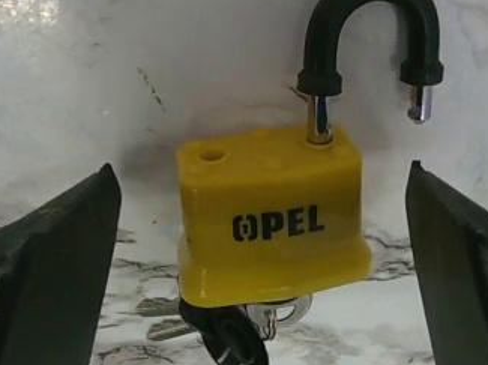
Query: Robot, how far are your fingertips from the yellow padlock @ (269, 211)? (Unit: inches)
Result: about 0.5 inches
